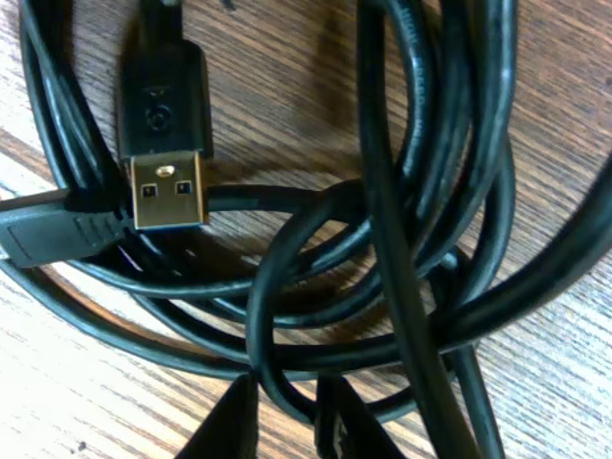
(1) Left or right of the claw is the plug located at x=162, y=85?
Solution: left
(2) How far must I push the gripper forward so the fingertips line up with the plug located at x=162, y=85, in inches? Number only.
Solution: 1.1
